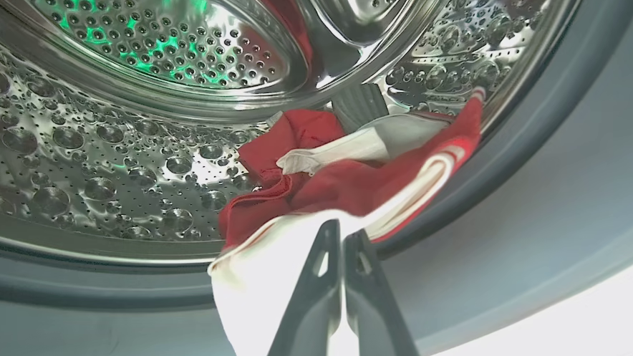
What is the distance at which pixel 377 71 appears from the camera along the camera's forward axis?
0.419 metres

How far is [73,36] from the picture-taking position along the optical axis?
40.3cm

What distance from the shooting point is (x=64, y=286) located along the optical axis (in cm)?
19.1

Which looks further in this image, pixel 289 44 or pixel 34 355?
pixel 289 44

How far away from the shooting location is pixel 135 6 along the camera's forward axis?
39.3 centimetres

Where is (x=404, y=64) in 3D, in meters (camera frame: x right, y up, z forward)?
(0.100, 0.127, 0.393)

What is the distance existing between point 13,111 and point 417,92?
1.287 ft

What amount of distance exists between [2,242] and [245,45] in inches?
12.67

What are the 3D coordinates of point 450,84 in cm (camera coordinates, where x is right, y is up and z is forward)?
(13.1, 9.0, 33.5)

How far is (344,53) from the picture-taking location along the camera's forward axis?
1.427 feet

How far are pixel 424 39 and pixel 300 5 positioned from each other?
0.475 feet

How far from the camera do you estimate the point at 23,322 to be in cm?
16.7

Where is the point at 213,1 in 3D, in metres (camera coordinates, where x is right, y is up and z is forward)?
(-0.112, 0.193, 0.393)

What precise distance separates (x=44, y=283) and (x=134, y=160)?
0.217 meters

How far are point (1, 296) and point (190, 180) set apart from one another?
8.96 inches

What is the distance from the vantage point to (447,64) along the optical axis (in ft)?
1.140

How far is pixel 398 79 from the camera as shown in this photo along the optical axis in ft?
1.294

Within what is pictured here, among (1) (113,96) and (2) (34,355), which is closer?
(2) (34,355)

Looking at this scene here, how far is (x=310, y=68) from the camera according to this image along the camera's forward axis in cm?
44.8

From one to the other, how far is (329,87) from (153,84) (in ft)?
0.721
